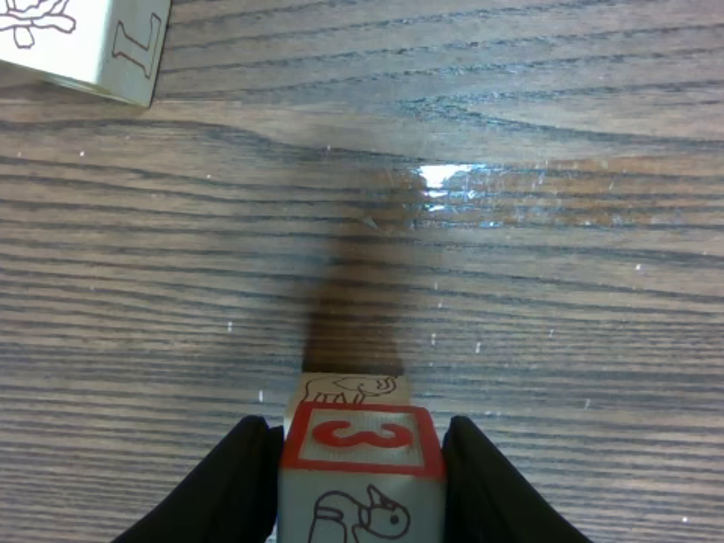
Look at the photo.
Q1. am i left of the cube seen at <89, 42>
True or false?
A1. false

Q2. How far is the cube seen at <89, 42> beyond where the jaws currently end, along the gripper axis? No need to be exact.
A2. 5cm

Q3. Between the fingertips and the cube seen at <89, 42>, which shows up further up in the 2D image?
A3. the cube seen at <89, 42>

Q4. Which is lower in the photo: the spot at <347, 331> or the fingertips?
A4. the fingertips

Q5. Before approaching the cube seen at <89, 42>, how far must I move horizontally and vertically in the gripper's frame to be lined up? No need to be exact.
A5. left: 6cm, then up: 7cm

